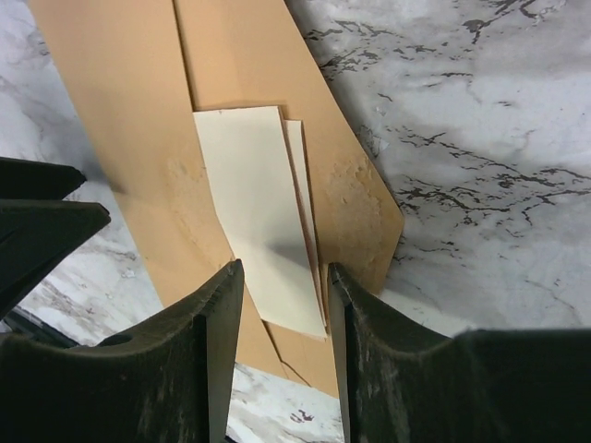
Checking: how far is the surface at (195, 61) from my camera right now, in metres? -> 0.14 m
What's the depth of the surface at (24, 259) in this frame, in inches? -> 7 in
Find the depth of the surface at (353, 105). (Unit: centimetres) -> 12 cm
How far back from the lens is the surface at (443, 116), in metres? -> 0.11 m
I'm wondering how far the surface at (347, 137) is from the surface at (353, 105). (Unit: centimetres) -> 1 cm
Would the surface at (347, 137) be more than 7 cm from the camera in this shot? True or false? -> True
